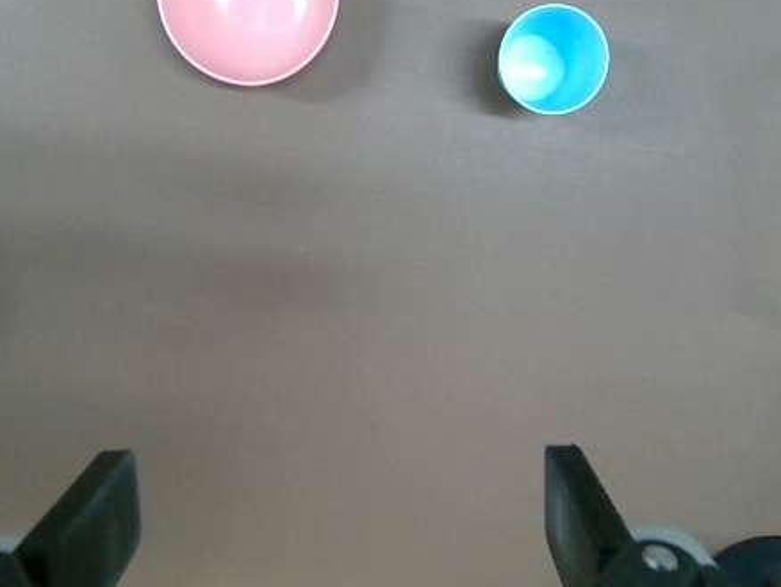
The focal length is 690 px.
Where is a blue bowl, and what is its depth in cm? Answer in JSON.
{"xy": [553, 59], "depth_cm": 55.3}
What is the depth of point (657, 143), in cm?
56.5
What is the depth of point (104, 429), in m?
0.60
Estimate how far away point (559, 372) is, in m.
0.59
